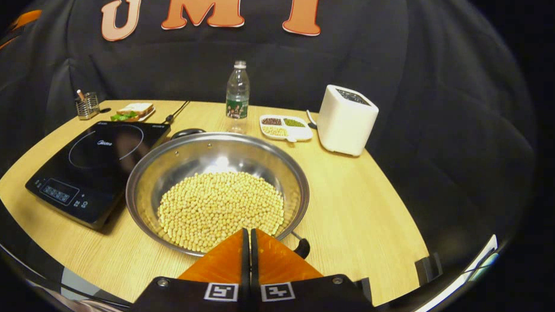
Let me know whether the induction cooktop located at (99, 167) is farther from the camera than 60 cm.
no
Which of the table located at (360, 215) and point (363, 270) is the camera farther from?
table located at (360, 215)
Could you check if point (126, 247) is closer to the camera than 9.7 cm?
no
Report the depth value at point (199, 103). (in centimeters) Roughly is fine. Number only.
69
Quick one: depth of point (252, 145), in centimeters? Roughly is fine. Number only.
36
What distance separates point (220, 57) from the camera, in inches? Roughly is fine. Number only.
26
